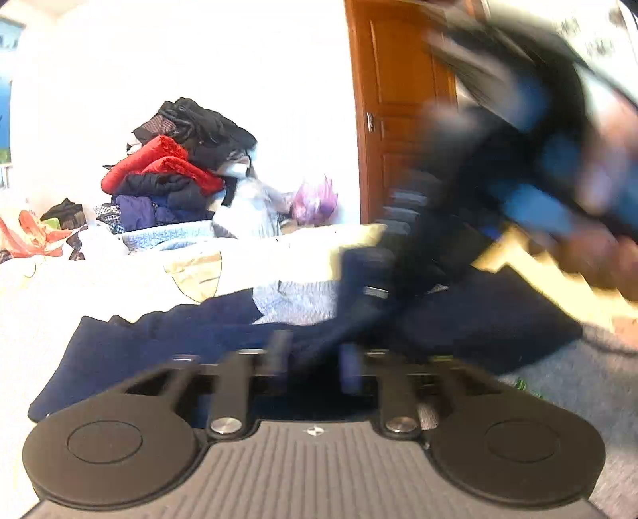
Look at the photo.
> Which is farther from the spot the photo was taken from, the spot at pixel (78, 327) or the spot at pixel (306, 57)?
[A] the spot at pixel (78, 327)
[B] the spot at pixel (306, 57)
B
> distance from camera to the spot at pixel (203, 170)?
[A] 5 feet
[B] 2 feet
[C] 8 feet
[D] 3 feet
A
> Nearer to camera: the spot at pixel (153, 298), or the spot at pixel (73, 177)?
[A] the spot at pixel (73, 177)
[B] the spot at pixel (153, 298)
B
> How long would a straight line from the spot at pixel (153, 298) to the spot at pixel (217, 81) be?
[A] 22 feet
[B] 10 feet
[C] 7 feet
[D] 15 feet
C
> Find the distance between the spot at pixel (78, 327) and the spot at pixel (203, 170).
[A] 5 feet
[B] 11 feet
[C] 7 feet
A
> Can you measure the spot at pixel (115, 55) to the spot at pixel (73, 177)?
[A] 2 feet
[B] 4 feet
B
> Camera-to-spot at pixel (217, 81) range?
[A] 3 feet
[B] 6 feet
B
